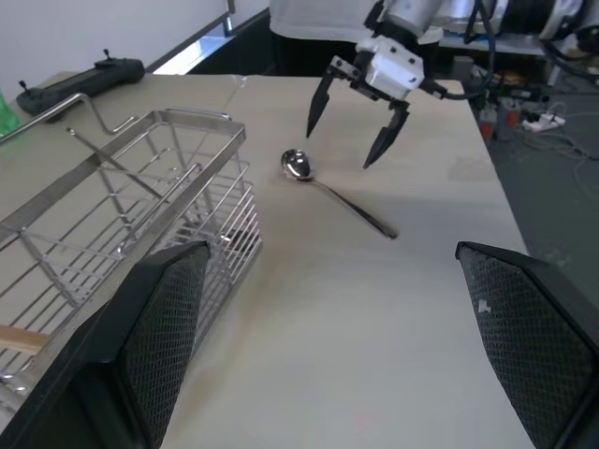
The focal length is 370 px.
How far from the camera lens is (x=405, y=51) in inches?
13.16

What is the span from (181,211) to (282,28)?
74.2 centimetres

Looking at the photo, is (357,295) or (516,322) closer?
(516,322)

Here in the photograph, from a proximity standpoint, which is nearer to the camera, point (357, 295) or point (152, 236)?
point (152, 236)

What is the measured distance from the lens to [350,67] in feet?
1.198

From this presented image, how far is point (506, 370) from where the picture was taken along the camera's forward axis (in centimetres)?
8.1

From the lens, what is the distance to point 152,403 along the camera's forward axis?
0.221 feet

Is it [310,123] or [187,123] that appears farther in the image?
[310,123]

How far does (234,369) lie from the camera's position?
0.271 meters

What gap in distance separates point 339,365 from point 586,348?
8.89 inches

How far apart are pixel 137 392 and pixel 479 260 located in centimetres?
8.0

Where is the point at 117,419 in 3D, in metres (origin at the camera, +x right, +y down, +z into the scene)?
(-0.030, 0.032, 0.061)

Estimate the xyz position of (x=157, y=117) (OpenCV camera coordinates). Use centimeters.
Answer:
(-11.1, -8.7, 29.1)

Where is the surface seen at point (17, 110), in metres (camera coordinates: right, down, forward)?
(-0.479, -0.199, 0.625)

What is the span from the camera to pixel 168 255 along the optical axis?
0.084 metres

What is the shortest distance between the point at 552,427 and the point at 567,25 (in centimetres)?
41.2

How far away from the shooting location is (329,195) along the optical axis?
1.349ft

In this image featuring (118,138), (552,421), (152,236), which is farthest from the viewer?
(118,138)

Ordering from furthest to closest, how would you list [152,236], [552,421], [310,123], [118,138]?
[310,123] > [118,138] > [152,236] > [552,421]

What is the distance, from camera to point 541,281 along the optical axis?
0.070 meters

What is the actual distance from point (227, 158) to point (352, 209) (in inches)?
7.02

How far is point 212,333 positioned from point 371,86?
0.263 meters

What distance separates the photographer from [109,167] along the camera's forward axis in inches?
10.45
